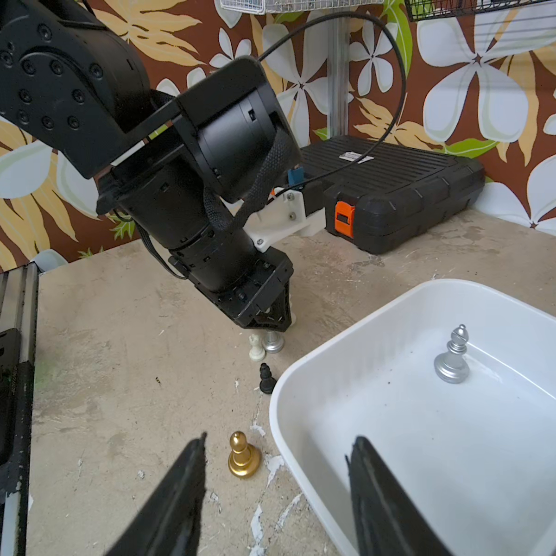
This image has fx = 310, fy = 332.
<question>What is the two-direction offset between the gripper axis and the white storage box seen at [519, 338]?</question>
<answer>Move the gripper 8.6 inches to the right and 3.4 inches down.</answer>
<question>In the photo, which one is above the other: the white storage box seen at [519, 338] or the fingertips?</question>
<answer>In the photo, the white storage box seen at [519, 338] is above the fingertips.</answer>
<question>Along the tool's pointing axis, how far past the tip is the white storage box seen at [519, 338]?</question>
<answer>6.7 inches.</answer>
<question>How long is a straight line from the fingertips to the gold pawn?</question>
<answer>approx 6.9 inches</answer>
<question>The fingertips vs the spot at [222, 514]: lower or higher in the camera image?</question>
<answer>The fingertips are higher in the camera image.</answer>
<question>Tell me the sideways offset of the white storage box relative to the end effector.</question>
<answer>That's 8.6 inches to the right.</answer>
